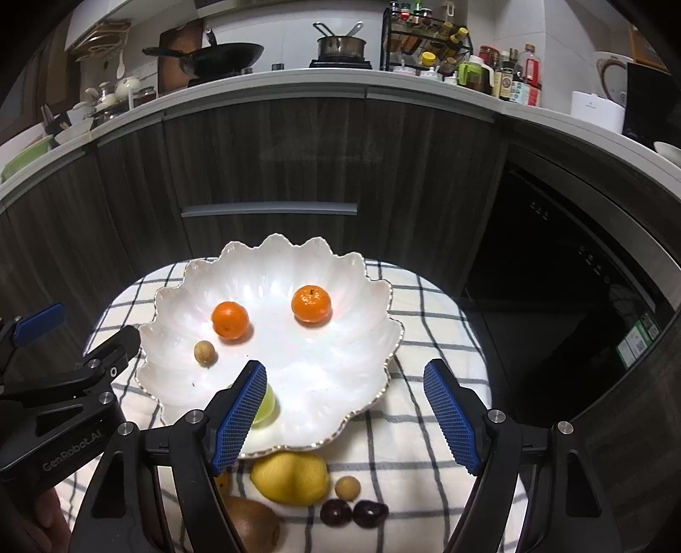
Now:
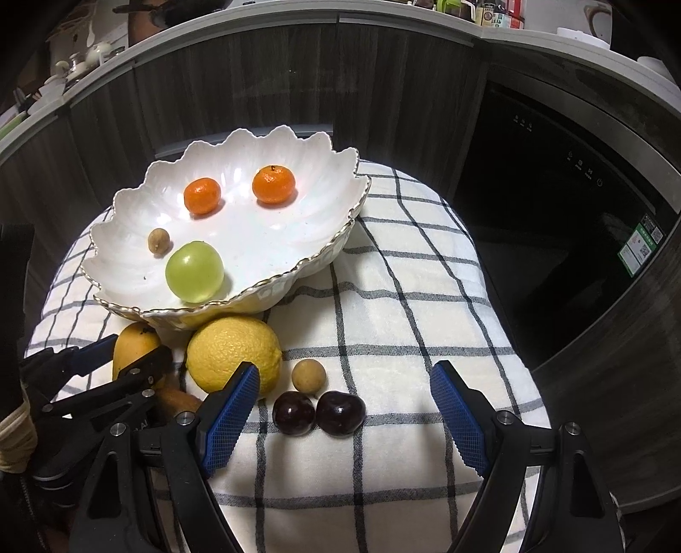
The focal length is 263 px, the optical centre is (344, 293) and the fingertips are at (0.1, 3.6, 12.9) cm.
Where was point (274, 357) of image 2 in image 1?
[326, 481]
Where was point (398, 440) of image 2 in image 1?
[412, 529]
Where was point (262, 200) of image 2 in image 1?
[300, 319]
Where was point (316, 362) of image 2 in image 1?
[354, 478]
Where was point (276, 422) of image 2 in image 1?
[321, 518]
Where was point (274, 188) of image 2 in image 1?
[312, 311]
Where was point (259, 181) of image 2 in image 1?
[298, 303]
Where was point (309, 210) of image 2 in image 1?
[344, 335]
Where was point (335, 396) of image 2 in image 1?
[368, 504]
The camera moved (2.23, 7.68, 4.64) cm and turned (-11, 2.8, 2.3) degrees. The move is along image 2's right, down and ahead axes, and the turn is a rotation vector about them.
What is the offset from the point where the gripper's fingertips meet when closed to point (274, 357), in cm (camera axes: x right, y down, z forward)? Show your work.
Match in image 1: (326, 481)
Lens distortion: too large to triangulate
Depth ≈ 14.5 cm
Right of the camera ≈ -4.0 cm
Down from the camera ≈ 3.8 cm
Offset = (right, down, depth) - fingertips = (-4.0, 3.8, 14.5) - (0.1, 3.6, 12.9) = (-4.1, 0.2, 1.6) cm
Between the fingers? no
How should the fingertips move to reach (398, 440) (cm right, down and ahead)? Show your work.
Match in image 1: (412, 529)
Lens distortion: too large to triangulate
Depth ≈ 14.8 cm
Right of the camera ≈ 3.5 cm
Down from the camera ≈ 9.5 cm
Offset = (right, down, depth) - fingertips = (3.5, 9.5, 14.8) - (0.1, 3.6, 12.9) = (3.4, 5.9, 1.9) cm
Between the fingers? no
